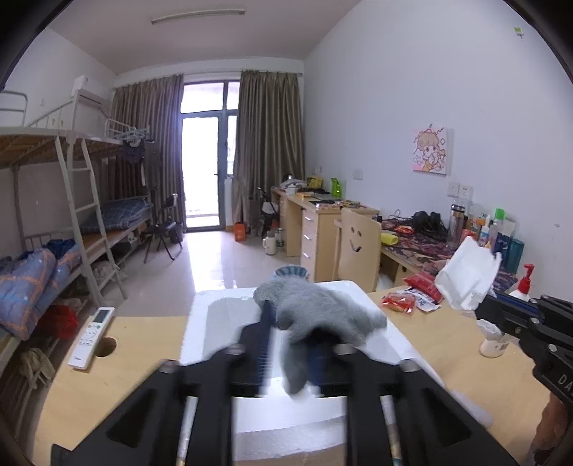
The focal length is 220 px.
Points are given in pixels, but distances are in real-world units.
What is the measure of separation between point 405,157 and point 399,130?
0.730 ft

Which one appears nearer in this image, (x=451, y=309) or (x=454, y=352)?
(x=454, y=352)

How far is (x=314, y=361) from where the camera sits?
0.08 m

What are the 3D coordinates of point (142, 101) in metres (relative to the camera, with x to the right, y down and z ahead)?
(-2.341, -2.385, 2.357)

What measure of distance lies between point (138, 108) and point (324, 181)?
3.21m

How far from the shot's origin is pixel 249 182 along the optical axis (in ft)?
10.78

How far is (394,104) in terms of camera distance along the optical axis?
4.215 ft

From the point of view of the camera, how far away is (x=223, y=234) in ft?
11.01

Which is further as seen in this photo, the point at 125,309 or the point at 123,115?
the point at 123,115

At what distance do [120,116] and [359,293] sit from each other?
4.17 meters

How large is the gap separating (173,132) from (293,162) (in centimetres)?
201.8

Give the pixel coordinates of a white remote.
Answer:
[91, 337]

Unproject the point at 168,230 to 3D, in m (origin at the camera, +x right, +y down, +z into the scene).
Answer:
(-1.462, -0.235, 2.410)

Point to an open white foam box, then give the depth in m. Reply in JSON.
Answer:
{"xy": [195, 323], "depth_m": 0.170}

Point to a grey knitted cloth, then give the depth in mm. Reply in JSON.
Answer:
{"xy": [322, 312], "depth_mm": 91}

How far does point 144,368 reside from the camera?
0.876ft

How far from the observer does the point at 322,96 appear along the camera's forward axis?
2429 millimetres

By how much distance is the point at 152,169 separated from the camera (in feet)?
8.67

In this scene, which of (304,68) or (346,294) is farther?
(304,68)

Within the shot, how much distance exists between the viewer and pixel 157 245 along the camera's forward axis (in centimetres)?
277.2
